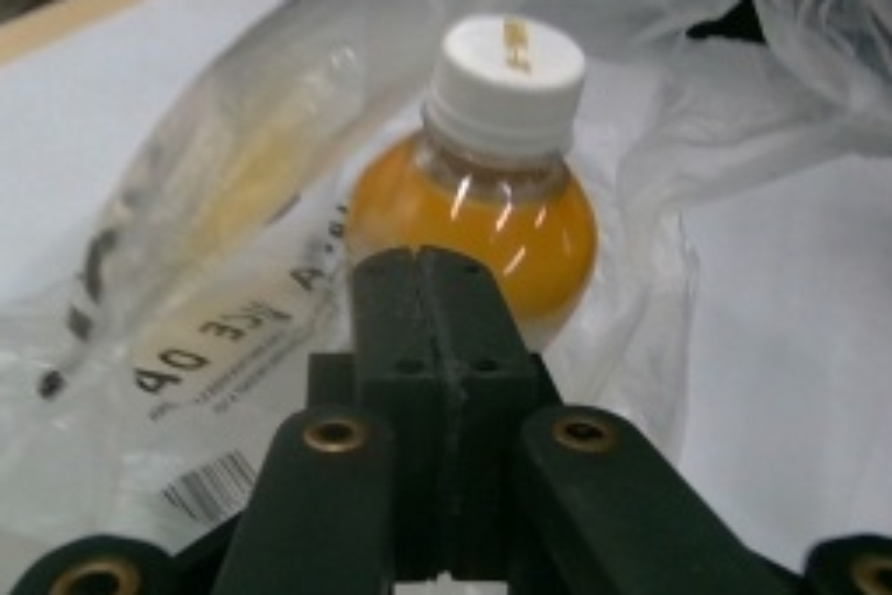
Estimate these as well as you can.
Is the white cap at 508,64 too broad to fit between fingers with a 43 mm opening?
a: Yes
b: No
b
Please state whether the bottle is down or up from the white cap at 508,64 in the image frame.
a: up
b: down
b
